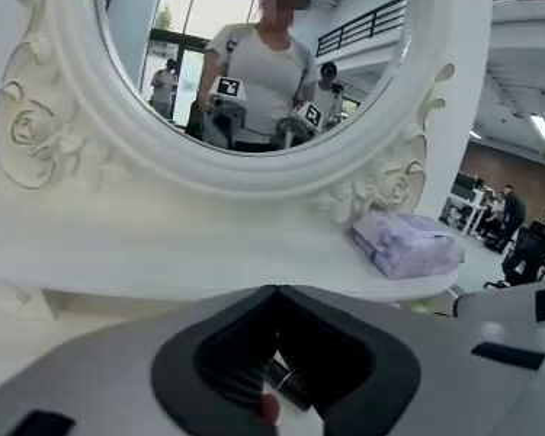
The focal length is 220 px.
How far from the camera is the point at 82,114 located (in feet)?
0.579

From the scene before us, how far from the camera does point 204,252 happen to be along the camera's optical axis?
240 millimetres

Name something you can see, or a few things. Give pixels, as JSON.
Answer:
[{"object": "tube", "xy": [288, 378]}]

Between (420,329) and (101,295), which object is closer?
(420,329)

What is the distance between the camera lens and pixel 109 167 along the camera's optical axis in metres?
0.217

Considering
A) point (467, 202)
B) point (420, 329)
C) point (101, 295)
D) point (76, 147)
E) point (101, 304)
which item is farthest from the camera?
point (467, 202)

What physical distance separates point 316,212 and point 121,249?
0.815ft

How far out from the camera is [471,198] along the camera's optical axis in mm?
3609

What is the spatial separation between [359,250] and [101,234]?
339mm

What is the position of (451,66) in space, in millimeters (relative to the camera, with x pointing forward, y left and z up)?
(231, -281, 223)

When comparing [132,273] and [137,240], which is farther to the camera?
[137,240]

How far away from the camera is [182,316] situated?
0.077 meters

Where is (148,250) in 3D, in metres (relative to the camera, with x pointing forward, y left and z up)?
(0.216, 0.129, -0.037)

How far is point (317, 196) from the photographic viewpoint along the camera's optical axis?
11.87 inches

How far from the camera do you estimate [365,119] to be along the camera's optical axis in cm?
26.1

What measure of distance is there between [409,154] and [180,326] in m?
0.369

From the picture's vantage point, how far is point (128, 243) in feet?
0.710

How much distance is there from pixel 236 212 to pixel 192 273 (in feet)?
0.336
